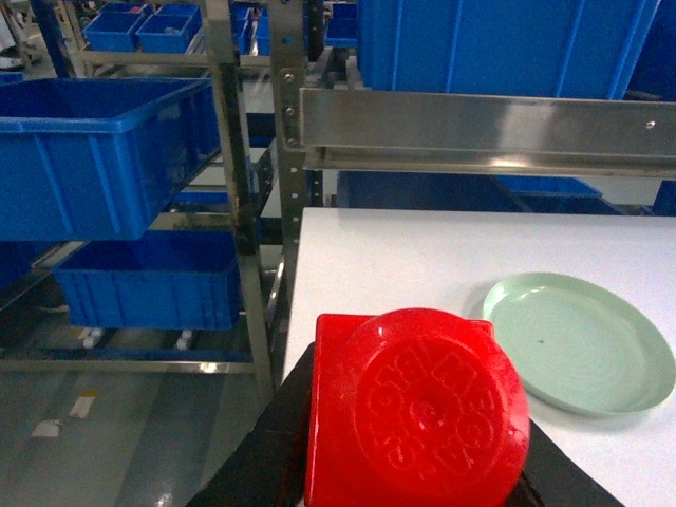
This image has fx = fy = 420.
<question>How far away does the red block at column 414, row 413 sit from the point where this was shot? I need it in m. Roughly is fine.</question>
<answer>approx. 0.06 m</answer>
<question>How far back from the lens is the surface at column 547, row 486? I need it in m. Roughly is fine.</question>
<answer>approx. 0.06 m</answer>
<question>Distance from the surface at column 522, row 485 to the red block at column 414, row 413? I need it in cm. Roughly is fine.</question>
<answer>approx. 2 cm</answer>
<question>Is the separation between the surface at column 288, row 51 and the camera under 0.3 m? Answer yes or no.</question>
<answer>no</answer>
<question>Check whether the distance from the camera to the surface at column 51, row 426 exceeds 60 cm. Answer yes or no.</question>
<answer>yes</answer>
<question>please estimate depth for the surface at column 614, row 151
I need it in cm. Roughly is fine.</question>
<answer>approx. 55 cm</answer>
